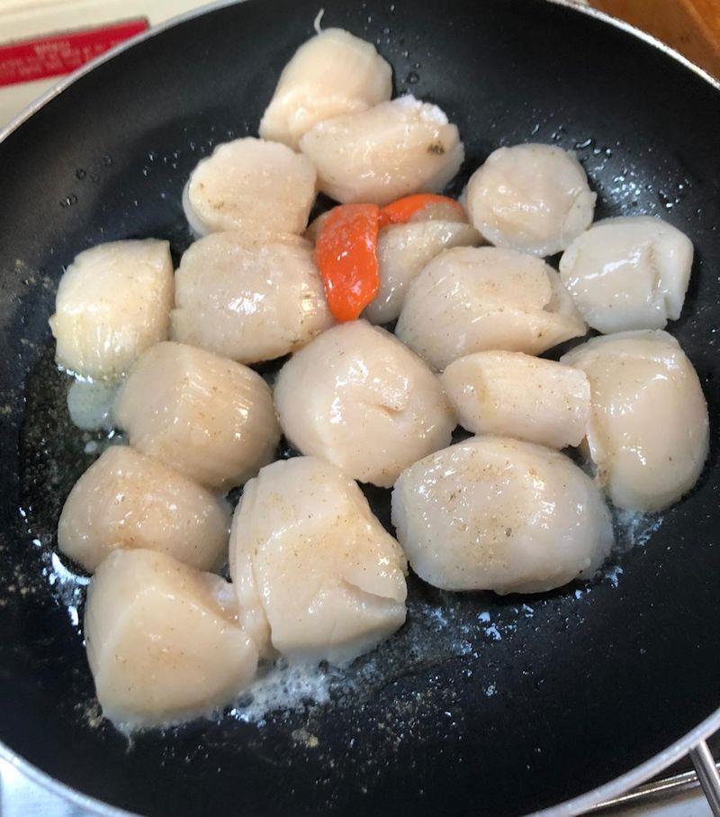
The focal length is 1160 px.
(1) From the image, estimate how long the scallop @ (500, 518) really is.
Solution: The length of the scallop @ (500, 518) is about 4.8 cm.
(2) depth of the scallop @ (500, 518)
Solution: From where the picture was taken, the scallop @ (500, 518) is about 25.1 cm away.
